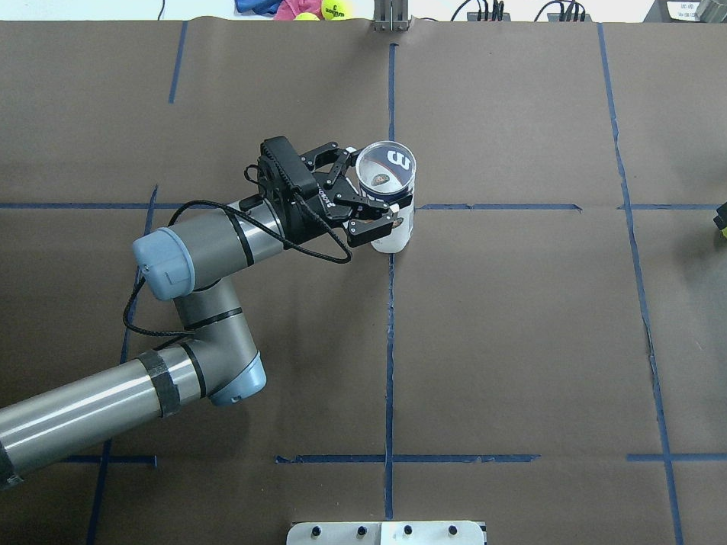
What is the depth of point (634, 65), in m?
1.006
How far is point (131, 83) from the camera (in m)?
0.980
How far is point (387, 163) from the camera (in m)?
0.740
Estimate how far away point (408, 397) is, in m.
0.787
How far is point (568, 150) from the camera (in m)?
0.940
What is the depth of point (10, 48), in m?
1.011
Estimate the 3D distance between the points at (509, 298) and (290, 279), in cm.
35.1
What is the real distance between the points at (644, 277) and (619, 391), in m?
0.192
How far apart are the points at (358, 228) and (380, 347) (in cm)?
24.1
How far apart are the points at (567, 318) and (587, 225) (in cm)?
17.0
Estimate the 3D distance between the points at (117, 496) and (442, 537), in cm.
44.9
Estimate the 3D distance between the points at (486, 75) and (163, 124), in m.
0.591
